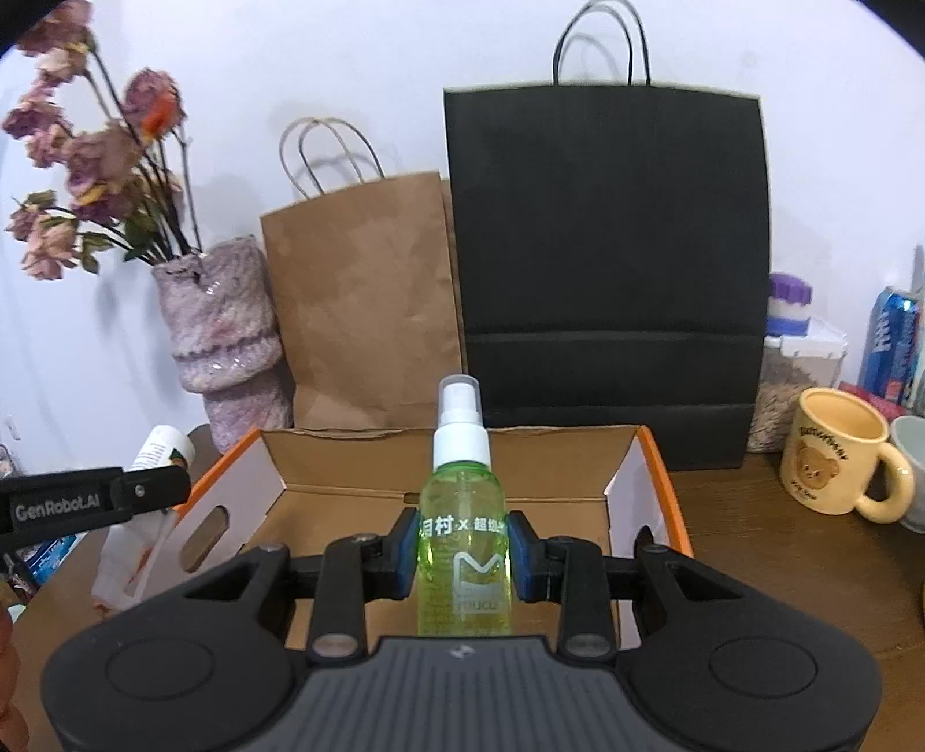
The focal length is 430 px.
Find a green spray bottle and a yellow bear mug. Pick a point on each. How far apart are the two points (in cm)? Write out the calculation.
Green spray bottle: pixel (463, 565), depth ≈ 11.7 cm
Yellow bear mug: pixel (830, 442), depth ≈ 24.6 cm
Offset across the image ≈ 28.8 cm
Depth offset = 24.6 − 11.7 = 12.9 cm
Distance = √(offset across the image² + depth offset²) = √(28.8² + 12.9²) = 31.6 cm
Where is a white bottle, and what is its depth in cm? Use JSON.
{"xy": [165, 442], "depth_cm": 17.8}
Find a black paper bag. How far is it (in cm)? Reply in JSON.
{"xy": [611, 212], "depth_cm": 27.5}
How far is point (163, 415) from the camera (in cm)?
60.8
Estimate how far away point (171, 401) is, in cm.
58.8
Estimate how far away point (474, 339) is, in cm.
34.0
